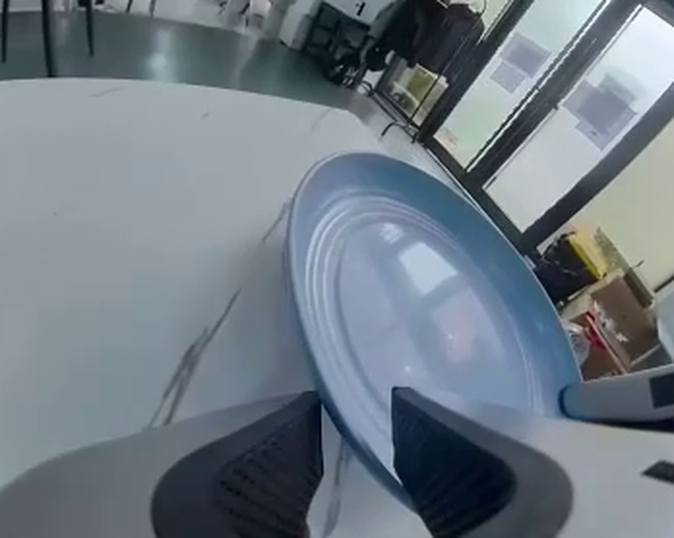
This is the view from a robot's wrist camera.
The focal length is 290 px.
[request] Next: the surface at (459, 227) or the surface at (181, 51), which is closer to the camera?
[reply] surface at (459, 227)
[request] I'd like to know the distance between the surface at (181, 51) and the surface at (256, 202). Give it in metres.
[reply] 2.88
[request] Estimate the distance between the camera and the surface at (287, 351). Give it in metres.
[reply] 0.22
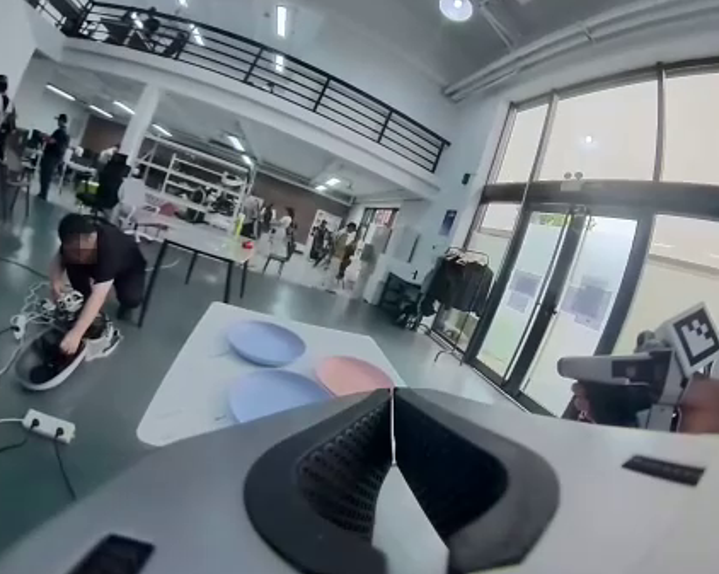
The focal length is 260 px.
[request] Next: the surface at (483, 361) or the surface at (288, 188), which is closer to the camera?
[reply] surface at (483, 361)
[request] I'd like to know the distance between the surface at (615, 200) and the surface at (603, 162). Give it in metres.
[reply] 0.60
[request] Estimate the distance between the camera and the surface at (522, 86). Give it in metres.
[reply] 3.02
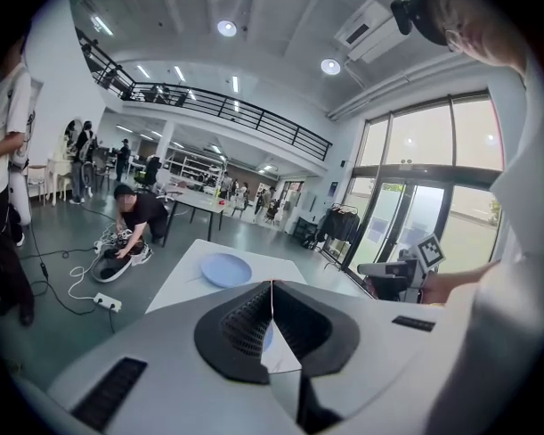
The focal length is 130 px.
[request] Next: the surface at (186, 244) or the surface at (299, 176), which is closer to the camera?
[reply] surface at (186, 244)
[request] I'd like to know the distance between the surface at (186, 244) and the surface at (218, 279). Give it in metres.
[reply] 1.77
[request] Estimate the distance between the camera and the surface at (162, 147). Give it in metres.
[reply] 3.17
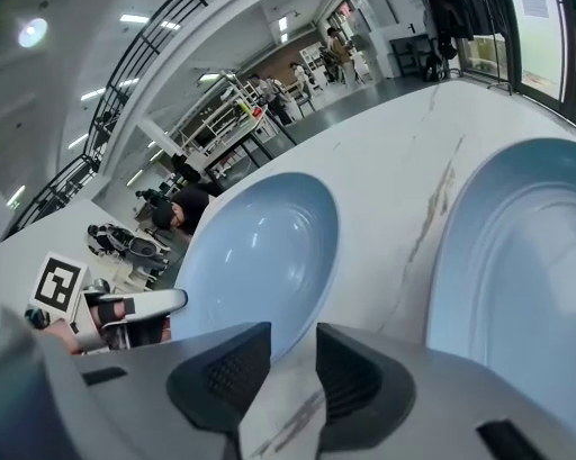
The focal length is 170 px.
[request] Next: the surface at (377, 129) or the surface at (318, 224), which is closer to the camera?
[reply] surface at (318, 224)
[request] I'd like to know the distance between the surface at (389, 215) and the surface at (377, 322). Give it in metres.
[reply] 0.09
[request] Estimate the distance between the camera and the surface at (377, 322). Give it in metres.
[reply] 0.10
